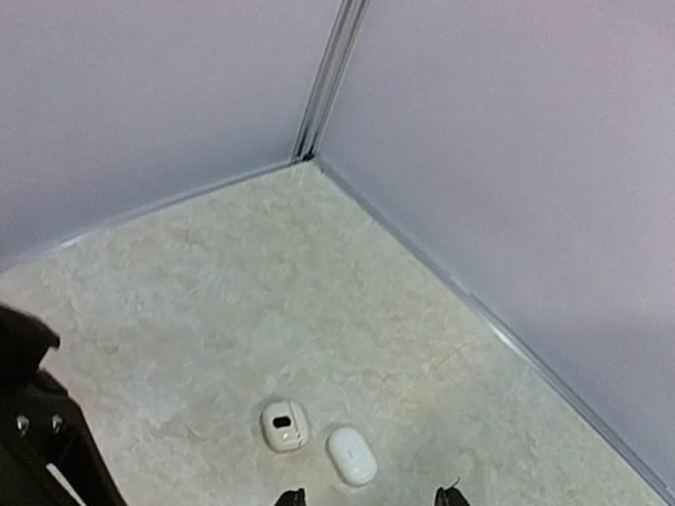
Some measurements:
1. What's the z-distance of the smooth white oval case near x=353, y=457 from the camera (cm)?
44.5 centimetres
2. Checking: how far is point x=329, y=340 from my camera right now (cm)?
57.2 centimetres
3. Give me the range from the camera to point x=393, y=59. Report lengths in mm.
670 millimetres
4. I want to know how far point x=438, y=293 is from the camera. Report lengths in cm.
68.9 centimetres
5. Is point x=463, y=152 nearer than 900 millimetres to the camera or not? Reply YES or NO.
YES
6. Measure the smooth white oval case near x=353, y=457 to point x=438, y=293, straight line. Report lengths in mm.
319 millimetres
